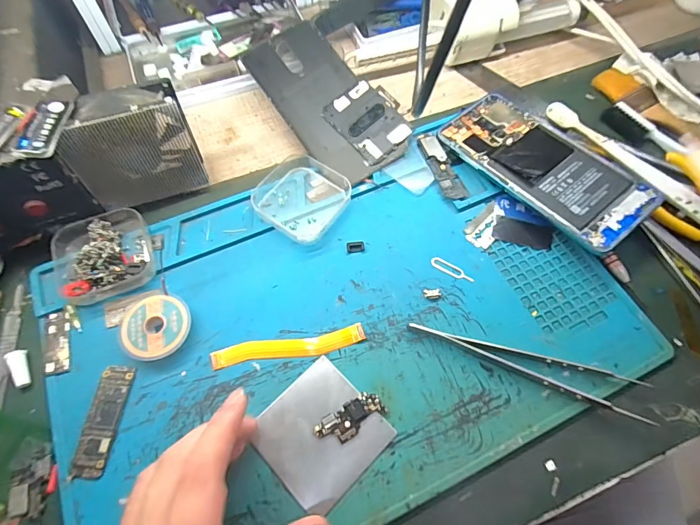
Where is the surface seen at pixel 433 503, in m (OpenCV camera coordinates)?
(0.048, 0.137, 0.238)

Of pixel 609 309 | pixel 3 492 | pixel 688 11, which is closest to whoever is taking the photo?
pixel 3 492

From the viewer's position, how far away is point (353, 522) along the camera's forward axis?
23.3 cm

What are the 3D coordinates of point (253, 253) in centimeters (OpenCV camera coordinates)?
(-7.2, -0.7, 30.9)

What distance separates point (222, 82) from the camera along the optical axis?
0.393m

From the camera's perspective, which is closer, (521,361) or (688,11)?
(521,361)

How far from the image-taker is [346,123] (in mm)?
347

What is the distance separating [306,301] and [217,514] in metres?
0.141

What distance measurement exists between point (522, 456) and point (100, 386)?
10.35 inches

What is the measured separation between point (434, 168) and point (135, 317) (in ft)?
0.811

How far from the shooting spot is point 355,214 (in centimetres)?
32.2

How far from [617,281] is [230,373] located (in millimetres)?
276

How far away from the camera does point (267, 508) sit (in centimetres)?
23.5

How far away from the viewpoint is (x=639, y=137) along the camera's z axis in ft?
1.181

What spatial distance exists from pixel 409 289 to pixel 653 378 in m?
0.166

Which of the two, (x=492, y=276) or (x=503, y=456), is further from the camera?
(x=492, y=276)

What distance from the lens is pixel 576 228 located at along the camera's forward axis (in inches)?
11.65

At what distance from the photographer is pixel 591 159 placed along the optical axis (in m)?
0.323

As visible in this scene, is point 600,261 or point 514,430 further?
point 600,261

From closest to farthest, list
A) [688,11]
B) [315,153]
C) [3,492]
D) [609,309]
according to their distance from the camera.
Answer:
[3,492]
[609,309]
[315,153]
[688,11]

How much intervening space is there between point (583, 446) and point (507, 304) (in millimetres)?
96

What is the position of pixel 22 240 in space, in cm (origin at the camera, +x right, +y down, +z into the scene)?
(-22.5, -1.5, 28.7)

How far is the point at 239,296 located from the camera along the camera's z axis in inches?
11.49
